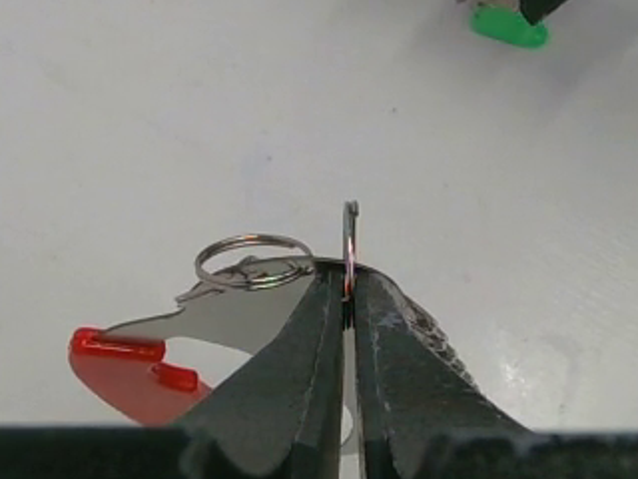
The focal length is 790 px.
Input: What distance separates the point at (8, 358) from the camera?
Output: 15.1 inches
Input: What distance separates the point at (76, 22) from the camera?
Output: 19.4 inches
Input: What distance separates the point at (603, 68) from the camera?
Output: 17.8 inches
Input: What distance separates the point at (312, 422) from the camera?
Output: 3.2 inches
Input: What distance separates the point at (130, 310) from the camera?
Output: 15.5 inches
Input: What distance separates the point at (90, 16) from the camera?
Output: 19.5 inches
